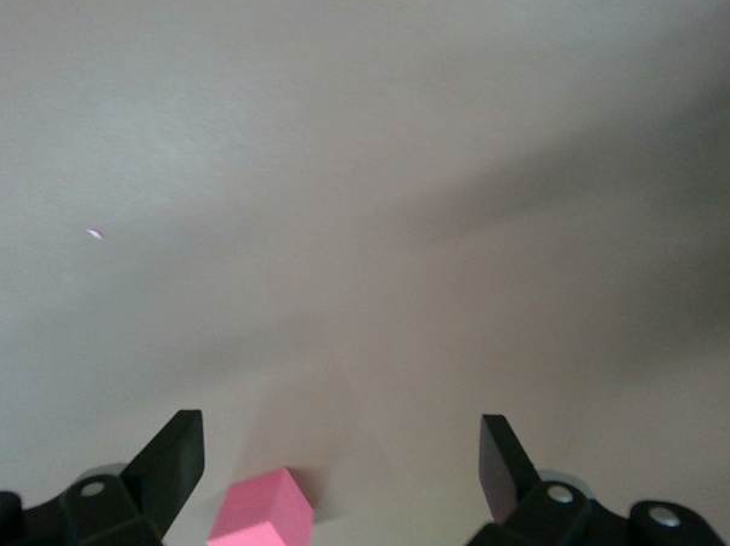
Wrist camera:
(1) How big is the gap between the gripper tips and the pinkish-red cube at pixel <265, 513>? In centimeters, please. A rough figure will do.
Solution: 26
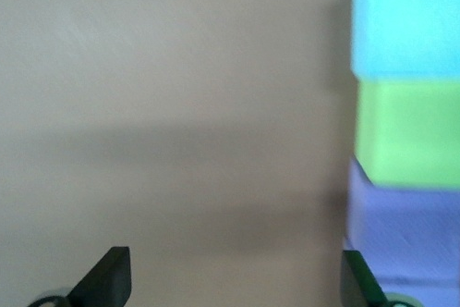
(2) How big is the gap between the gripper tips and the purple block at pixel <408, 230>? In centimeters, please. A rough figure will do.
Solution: 11
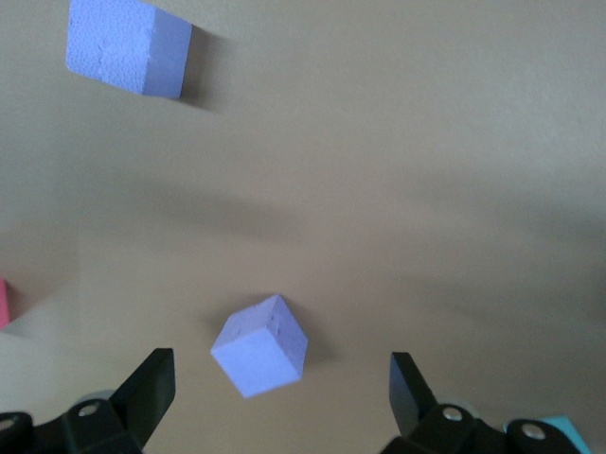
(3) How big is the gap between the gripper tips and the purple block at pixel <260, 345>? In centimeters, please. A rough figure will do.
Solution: 16
